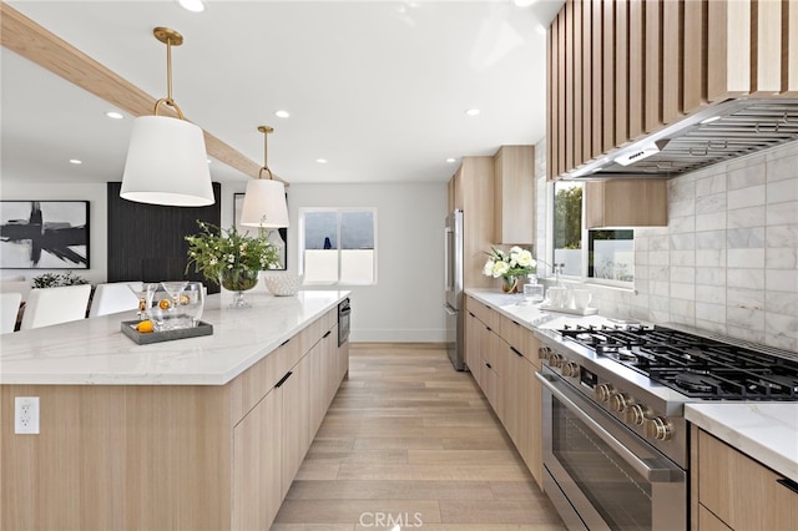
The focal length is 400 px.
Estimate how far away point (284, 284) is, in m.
3.510
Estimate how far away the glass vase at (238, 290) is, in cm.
277.3
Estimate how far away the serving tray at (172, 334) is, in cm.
165.0
